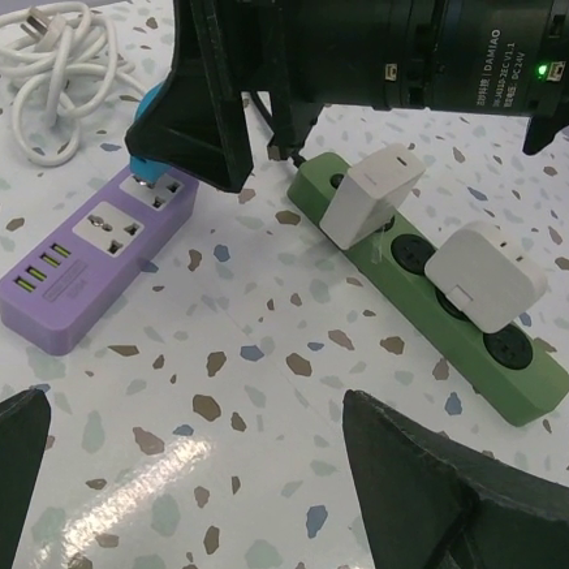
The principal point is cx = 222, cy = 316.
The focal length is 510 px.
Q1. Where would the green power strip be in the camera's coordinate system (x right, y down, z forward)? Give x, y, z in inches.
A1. (7.8, 1.7, 13.2)

